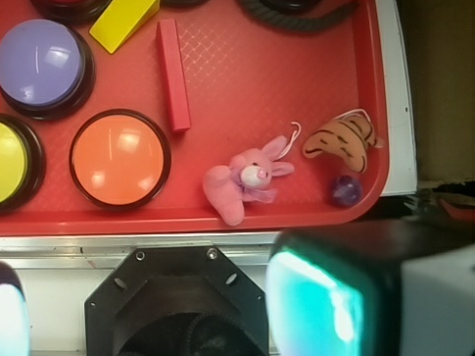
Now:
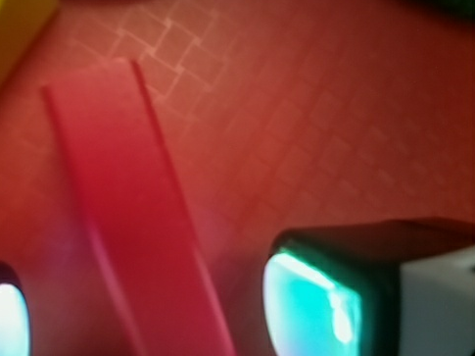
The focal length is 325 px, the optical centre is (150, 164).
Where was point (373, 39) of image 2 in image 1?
[245, 32]
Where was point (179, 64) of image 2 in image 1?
[187, 30]
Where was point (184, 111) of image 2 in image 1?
[185, 42]
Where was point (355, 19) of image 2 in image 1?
[240, 26]
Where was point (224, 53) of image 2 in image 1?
[199, 29]
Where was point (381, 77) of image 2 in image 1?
[245, 43]
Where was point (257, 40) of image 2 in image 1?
[209, 27]
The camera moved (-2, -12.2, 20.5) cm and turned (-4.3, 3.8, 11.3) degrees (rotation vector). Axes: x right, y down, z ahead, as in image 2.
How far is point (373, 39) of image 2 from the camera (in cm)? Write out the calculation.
Match in image 1: (245, 32)
Lens distortion: too large to triangulate
Depth by eye ≈ 8.3 cm
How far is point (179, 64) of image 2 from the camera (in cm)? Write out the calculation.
Match in image 1: (187, 30)
Lens distortion: small
With the camera's turn undone = (187, 30) rotated by (4.3, -3.8, -11.3) degrees = (136, -2)
Disparity in y = -2 - 64 = -66 px
Pixels from centre = -2 - 164 = -166 px
Depth = (focal length * move down - pixels from centre * move ahead) / disparity = (325 * (-12.2) - (-166) * 20.5) / (-66) = (-3965 - (-3403)) / (-66) = -562 / (-66) = 8.5 cm
